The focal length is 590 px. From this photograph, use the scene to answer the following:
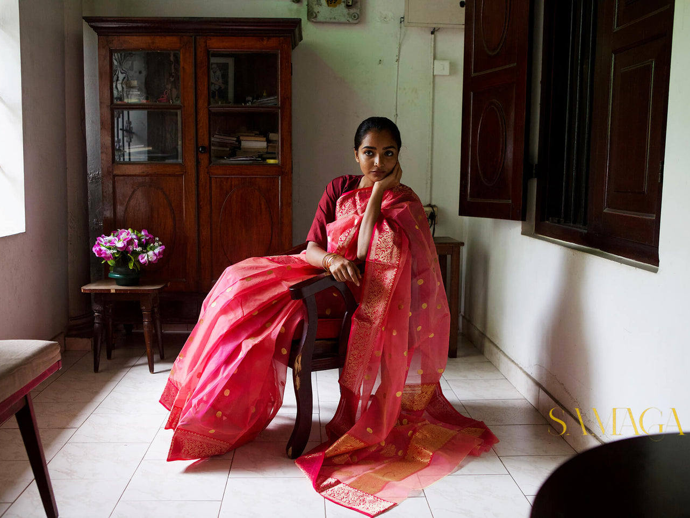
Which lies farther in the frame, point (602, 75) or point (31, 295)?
point (31, 295)

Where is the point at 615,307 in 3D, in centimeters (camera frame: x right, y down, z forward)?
(98, 18, 214)

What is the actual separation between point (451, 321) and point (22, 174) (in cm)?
265

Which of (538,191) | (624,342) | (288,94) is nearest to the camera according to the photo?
(624,342)

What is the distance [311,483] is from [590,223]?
1498 millimetres

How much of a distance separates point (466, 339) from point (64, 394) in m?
2.58

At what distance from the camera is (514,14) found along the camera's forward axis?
9.77ft

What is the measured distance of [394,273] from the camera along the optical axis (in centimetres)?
229

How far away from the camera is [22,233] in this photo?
326 centimetres

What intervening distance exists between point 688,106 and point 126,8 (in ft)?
12.0

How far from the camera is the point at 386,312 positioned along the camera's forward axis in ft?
7.44

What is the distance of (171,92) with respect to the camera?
3700 mm

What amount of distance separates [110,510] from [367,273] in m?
1.22

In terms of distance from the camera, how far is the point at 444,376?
3.34 metres

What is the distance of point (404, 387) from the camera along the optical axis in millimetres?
2451

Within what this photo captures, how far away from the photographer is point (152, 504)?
76.2 inches

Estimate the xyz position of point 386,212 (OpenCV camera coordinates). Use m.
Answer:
(0.17, -0.19, 2.42)

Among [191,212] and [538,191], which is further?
[191,212]

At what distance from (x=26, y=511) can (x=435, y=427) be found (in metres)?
1.51

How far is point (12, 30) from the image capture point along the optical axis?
3.17 metres

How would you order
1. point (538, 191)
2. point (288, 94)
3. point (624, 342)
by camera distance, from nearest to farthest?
point (624, 342)
point (538, 191)
point (288, 94)

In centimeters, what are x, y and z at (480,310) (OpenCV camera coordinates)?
(89, 34, 388)
